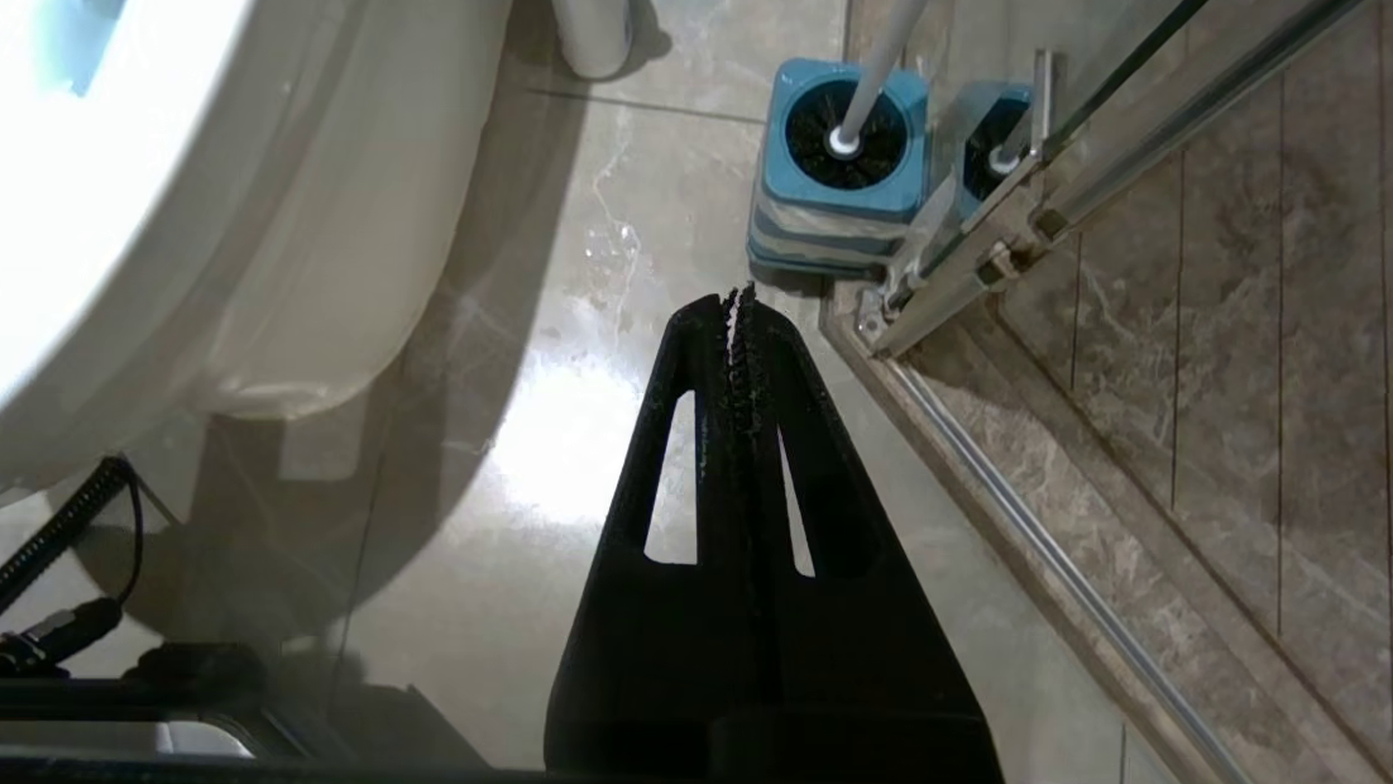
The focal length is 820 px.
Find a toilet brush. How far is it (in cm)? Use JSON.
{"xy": [842, 146], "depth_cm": 52.9}
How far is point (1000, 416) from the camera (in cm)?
61.4
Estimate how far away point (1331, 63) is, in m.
0.71
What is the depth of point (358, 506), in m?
0.66
